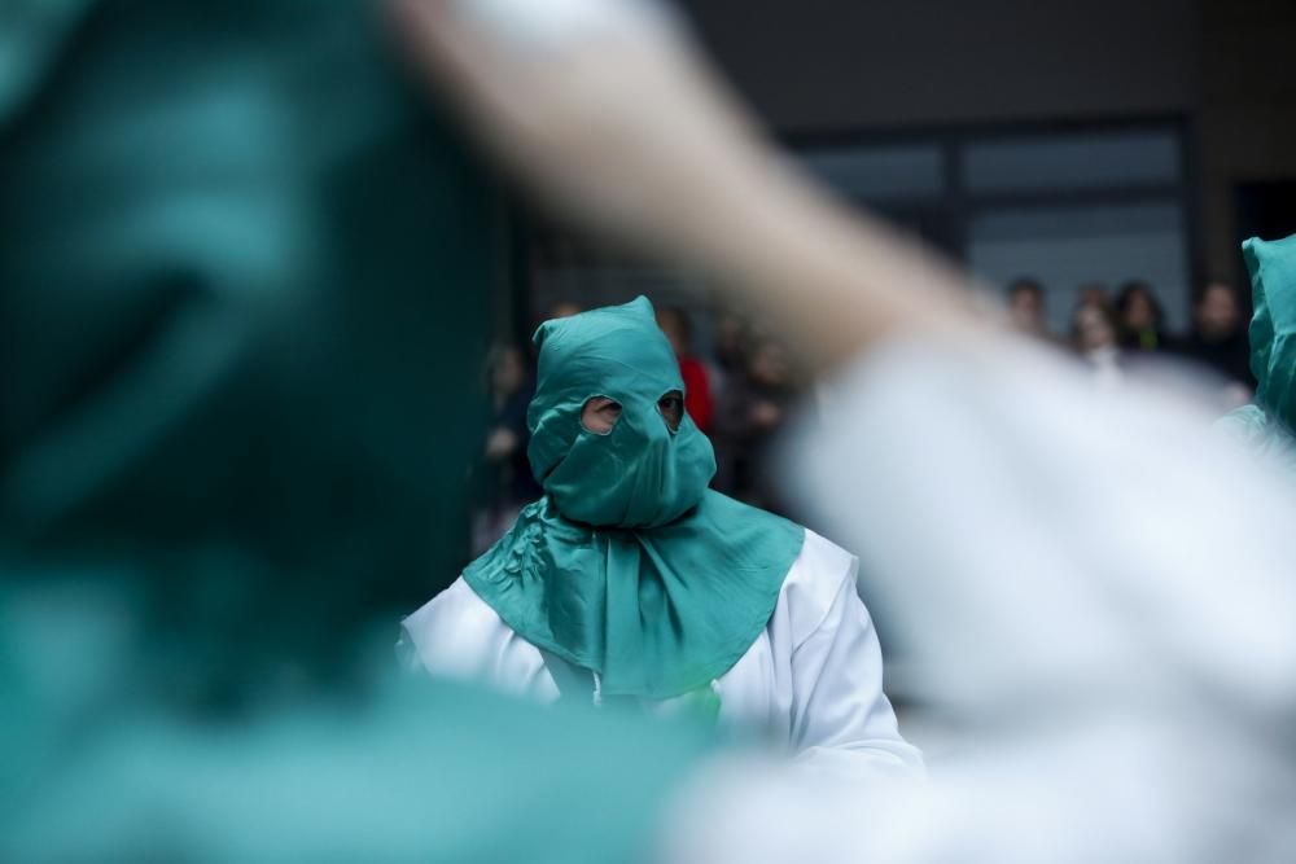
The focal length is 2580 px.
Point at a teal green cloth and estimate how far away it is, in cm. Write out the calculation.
Position in the image: (631, 522)
Opposite edges: (581, 316), (674, 693)
Span in the image = sqrt((674 - 581)^2 + (693 - 316)^2) = 388 px
Real span: about 51.5 cm
Distance = focal length * real span / span in the image = 2580 * 51.5 / 388 = 342.4 cm
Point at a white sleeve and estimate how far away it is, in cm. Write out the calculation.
Position in the image: (844, 682)
Opposite edges: (821, 539), (857, 772)
Span in the image = sqrt((857 - 821)^2 + (772 - 539)^2) = 236 px
Real span: about 29.2 cm
Distance = focal length * real span / span in the image = 2580 * 29.2 / 236 = 319.2 cm
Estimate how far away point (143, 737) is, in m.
1.767
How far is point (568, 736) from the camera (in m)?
1.821
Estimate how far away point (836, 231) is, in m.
1.821
